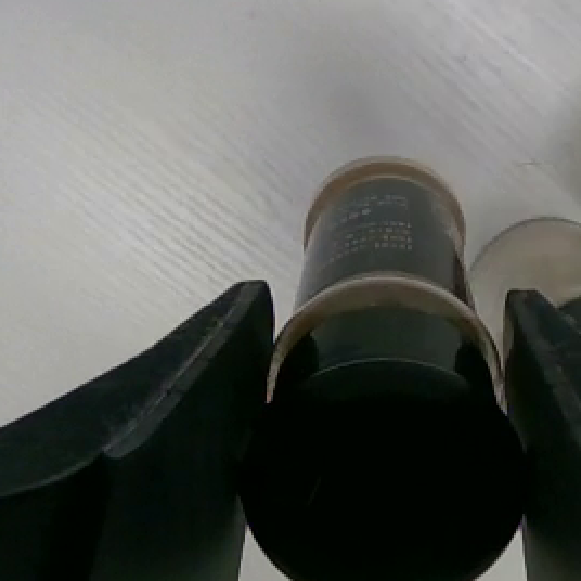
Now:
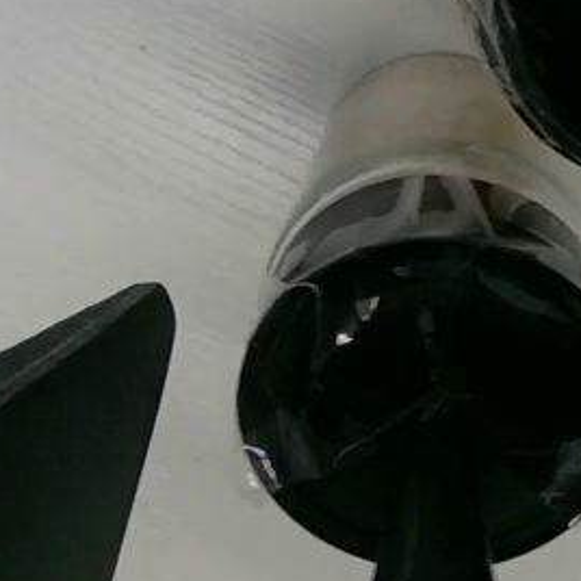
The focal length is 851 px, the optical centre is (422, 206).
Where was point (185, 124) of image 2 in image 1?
hidden
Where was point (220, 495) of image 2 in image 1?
hidden
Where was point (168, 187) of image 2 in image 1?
hidden
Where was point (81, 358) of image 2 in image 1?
on the gripper
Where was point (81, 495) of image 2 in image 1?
on the gripper
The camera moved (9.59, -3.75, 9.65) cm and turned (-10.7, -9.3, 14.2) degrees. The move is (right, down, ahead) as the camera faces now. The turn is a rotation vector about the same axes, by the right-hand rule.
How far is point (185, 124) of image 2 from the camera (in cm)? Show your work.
In image 1: hidden, so can't triangulate
Depth by eye ≈ 22.3 cm
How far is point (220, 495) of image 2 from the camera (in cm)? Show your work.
In image 1: hidden, so can't triangulate
Depth by eye ≈ 27.1 cm
